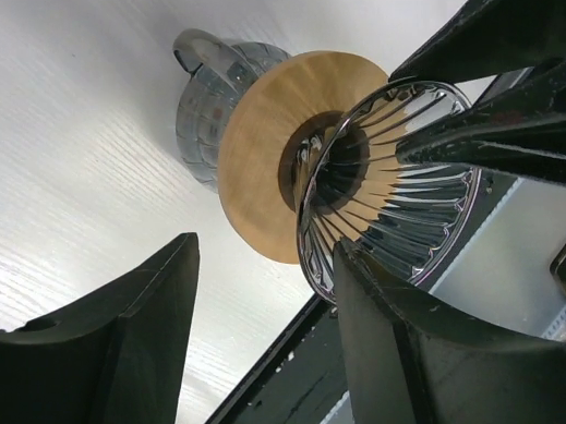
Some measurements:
how far the round wooden collar at (261, 171) from gripper fingers
Say it as you would aloud.
seventy-three millimetres
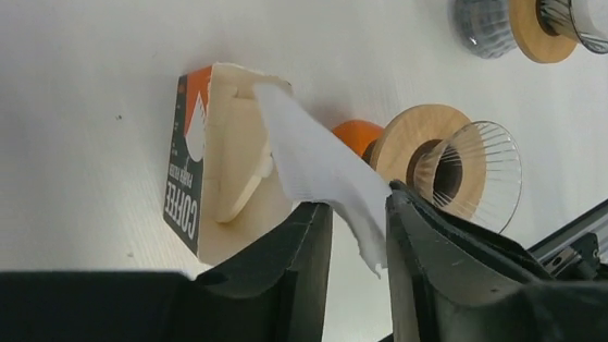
how far the filter box at (197, 170) from gripper fingers
Say it as you would aloud.
one hundred seventy-nine millimetres
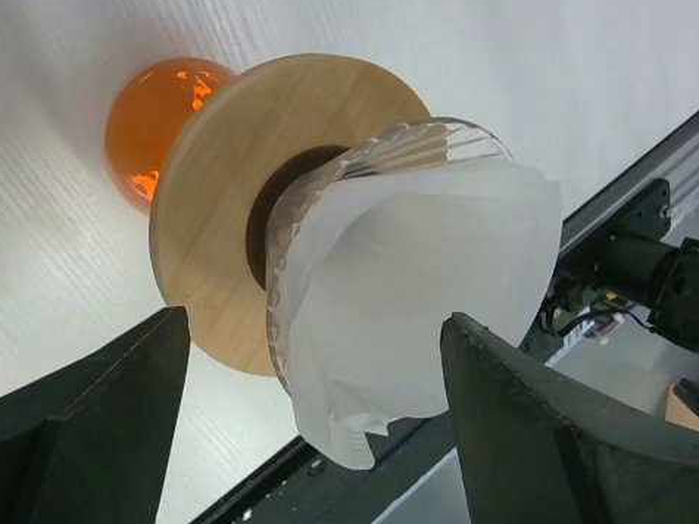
how far the coffee filter at (418, 281) from gripper fingers
Say it as you would aloud.
forty-five millimetres
